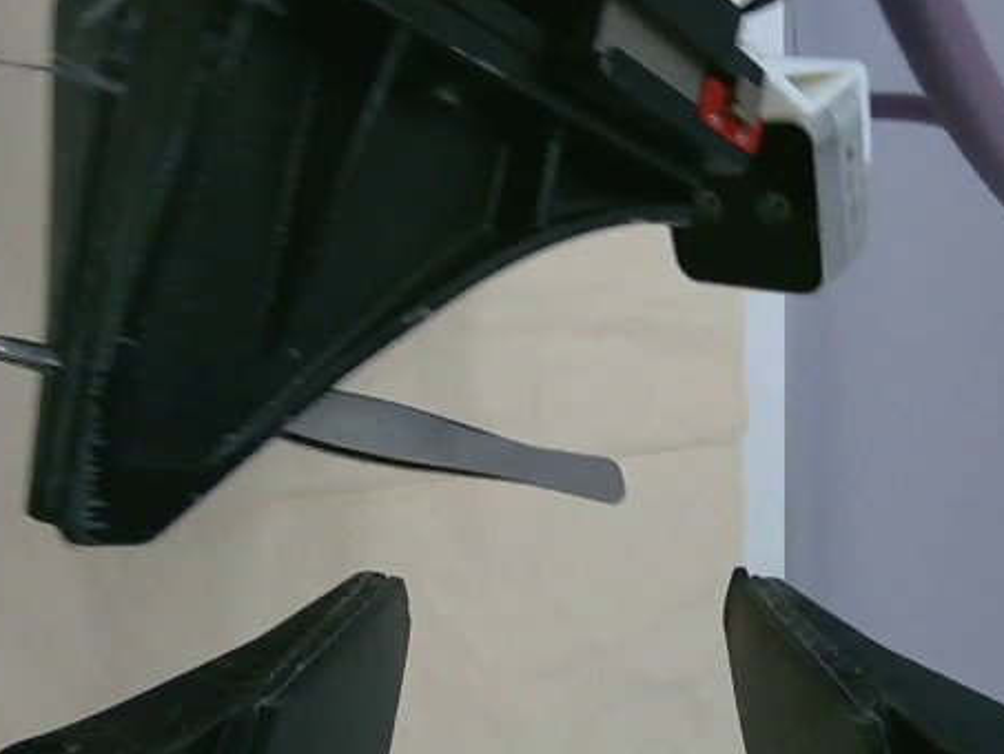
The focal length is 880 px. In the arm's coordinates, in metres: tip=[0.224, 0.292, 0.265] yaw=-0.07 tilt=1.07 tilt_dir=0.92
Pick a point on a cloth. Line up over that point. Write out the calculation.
Cloth: at (568, 670)
Going straight down, the gripper lands at: (80, 496)
Offset right in the picture ~ 0.269 m
Offset up in the picture ~ -0.119 m
Picture right, in the arm's axes = (cos(yaw), sin(yaw)) = (cos(-0.07), sin(-0.07)) = (0.998, -0.070)
Picture up, in the arm's axes = (-sin(yaw), cos(yaw)) = (0.070, 0.998)
Move = offset right * picture right + offset up * picture up = 0.269 * (0.998, -0.070) + (-0.119) * (0.070, 0.998) = (0.260, -0.138) m
Goal = tip + move = (0.224, 0.292) + (0.260, -0.138) = (0.484, 0.154) m
Distance to move = sqrt(0.260**2 + (-0.138)**2) = 0.294 m
Already lined up (within 0.02 m)? 0.294 >= 0.02, so no
